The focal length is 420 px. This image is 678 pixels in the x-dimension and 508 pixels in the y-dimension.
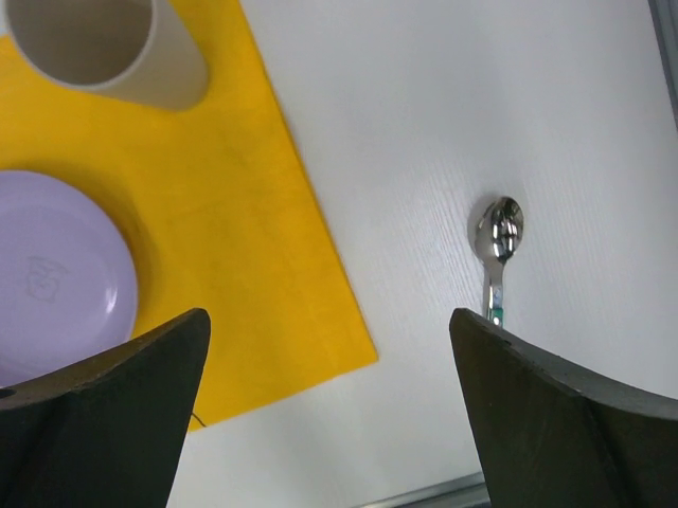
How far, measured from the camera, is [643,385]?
382mm

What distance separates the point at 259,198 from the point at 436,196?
6.13 inches

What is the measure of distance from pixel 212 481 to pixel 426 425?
0.716ft

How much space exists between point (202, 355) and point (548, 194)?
328 millimetres

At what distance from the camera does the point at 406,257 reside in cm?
37.1

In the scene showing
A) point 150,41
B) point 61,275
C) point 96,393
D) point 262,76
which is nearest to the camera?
point 96,393

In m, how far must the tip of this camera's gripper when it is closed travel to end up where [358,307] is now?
0.232

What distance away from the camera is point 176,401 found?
11.8cm

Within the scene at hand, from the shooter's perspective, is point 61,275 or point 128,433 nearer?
point 128,433

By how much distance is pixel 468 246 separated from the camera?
0.368 metres

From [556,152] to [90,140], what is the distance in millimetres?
407

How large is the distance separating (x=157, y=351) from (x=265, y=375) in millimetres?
298

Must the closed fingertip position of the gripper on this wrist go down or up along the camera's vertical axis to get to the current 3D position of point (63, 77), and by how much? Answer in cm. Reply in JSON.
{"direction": "up", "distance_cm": 12.7}

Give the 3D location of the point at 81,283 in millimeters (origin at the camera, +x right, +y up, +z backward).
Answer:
(-237, -23, -377)

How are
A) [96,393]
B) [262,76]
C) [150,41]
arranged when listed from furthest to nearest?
[262,76], [150,41], [96,393]

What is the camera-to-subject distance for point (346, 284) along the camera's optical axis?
0.373 metres

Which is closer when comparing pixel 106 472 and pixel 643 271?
pixel 106 472

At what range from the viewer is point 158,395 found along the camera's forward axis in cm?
10.6

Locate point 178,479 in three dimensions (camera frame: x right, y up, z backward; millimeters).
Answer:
(-160, -222, -409)

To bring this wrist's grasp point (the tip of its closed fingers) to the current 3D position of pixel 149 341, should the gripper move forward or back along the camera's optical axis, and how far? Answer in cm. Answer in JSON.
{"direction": "back", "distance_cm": 4.2}

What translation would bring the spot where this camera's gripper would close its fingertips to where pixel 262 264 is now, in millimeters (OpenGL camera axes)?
(-65, 14, -224)

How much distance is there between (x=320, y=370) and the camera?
38.7cm

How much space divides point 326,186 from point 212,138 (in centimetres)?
10.8

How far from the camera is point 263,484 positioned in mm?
407

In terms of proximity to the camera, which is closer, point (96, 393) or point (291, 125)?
point (96, 393)

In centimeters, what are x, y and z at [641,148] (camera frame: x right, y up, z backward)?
(26.0, 9.3, -35.2)

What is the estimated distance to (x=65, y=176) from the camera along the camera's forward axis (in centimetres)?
36.7
